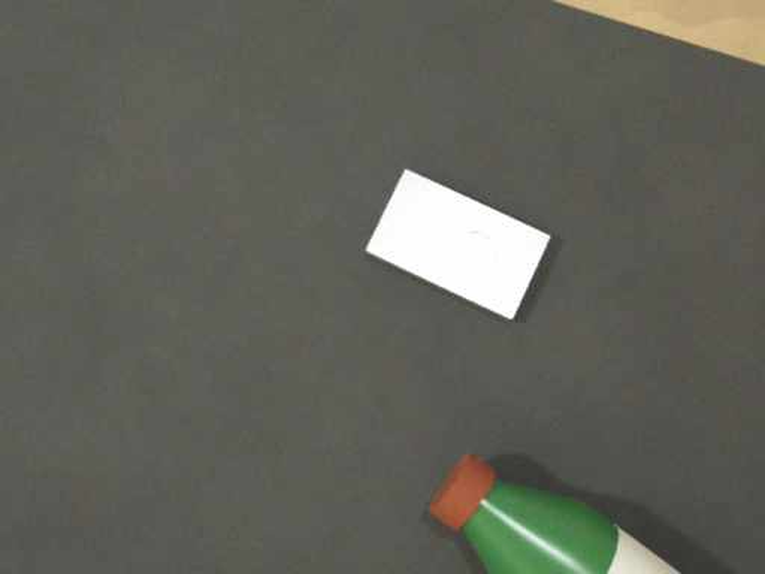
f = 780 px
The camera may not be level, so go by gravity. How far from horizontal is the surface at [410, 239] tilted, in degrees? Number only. 0
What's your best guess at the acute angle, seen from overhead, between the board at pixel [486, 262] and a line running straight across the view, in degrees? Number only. 26
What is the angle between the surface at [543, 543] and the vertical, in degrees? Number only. 65
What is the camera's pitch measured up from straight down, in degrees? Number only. 7
